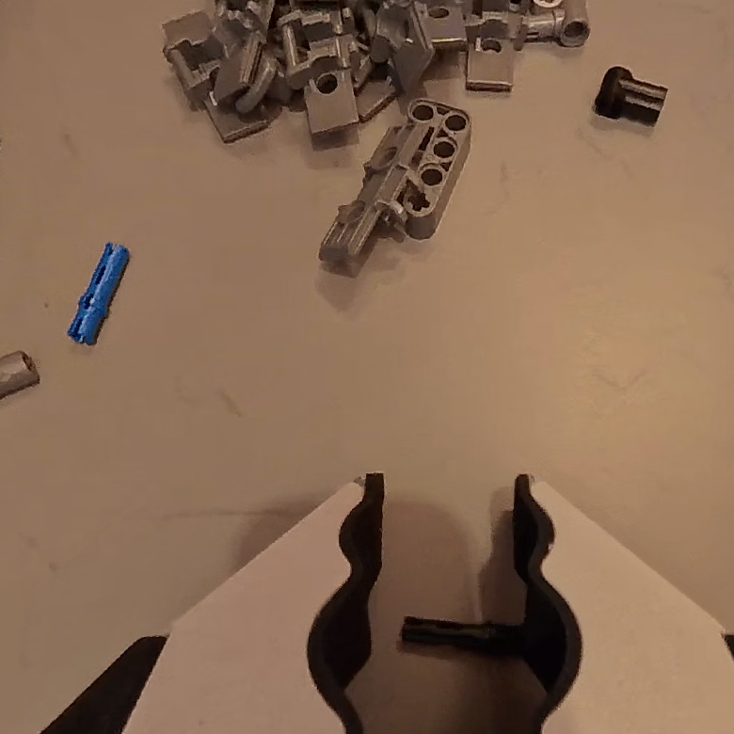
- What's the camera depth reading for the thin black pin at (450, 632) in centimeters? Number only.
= 13.8
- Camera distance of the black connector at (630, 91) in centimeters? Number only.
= 19.7
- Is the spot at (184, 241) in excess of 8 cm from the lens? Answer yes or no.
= Yes
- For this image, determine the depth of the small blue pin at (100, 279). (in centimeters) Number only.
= 18.4
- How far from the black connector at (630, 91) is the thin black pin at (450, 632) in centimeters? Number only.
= 13.6
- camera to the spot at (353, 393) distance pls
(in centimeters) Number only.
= 17.1
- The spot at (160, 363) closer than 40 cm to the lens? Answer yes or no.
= Yes
